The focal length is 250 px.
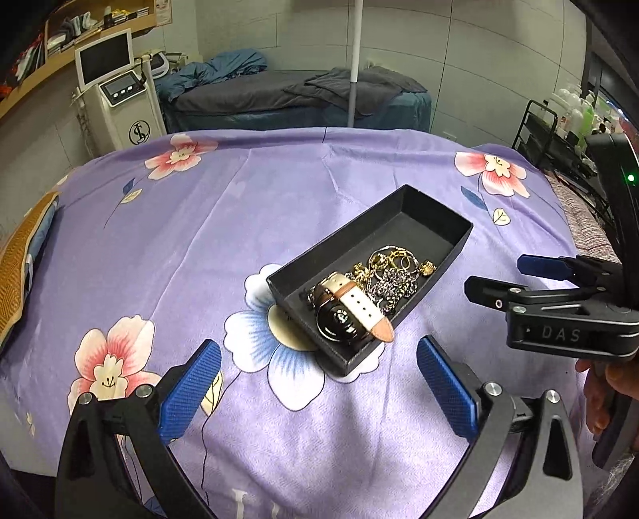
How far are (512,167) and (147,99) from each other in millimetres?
1508

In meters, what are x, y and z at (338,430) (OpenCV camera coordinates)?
(0.014, 0.118, 0.152)

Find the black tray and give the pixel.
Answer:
(459, 239)

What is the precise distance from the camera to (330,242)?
22.3cm

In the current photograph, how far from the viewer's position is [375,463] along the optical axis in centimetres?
13.3

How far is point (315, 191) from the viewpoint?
32.5 cm

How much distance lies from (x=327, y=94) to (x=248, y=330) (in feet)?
2.571

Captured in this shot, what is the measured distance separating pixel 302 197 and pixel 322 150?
4.75 inches

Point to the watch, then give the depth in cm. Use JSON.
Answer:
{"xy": [352, 307], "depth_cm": 15.9}

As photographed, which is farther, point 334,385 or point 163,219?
point 163,219

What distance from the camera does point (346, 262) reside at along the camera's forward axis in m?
0.250

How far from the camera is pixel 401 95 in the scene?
26.16 inches

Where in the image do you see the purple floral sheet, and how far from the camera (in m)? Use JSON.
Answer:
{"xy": [239, 208], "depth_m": 0.310}

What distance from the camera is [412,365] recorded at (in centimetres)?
18.2

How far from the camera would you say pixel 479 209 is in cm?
29.0

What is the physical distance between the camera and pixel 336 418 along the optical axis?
15.9cm

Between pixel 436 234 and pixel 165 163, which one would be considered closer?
pixel 436 234

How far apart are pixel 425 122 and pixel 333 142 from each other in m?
0.769

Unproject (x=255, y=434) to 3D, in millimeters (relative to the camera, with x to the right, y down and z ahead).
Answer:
(-47, 123, 148)

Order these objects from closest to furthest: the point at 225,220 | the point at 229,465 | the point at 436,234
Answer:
the point at 229,465 → the point at 436,234 → the point at 225,220
